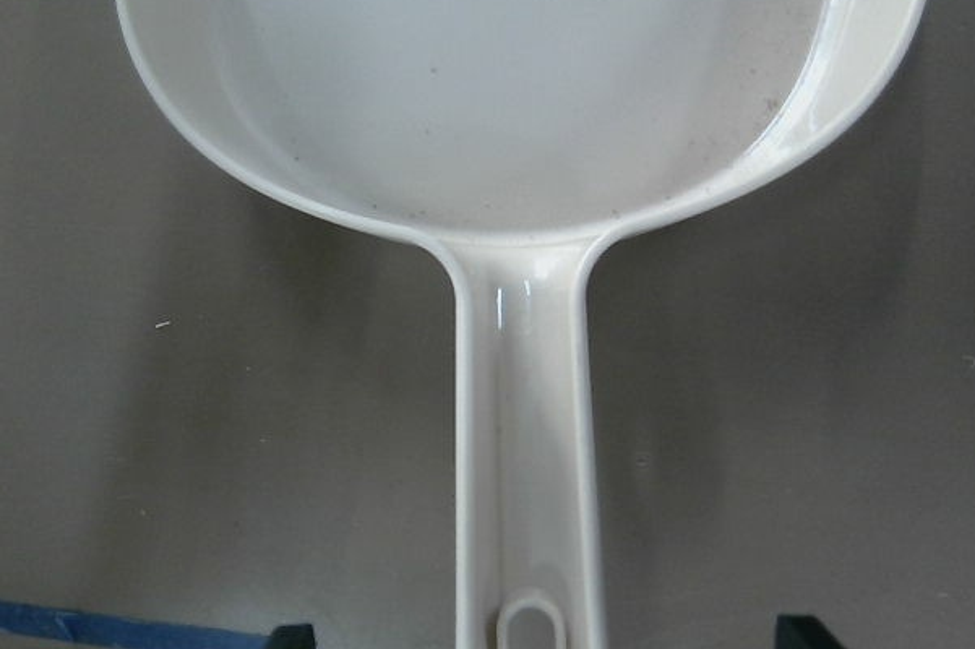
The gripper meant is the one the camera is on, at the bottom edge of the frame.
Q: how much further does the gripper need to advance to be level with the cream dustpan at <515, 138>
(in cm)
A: That'd be 9.1 centimetres.
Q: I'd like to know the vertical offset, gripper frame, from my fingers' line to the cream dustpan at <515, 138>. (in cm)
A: Around 12.0 centimetres up, I think.
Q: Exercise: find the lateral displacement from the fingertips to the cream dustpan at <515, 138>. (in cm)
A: Something like 0.2 centimetres to the left.
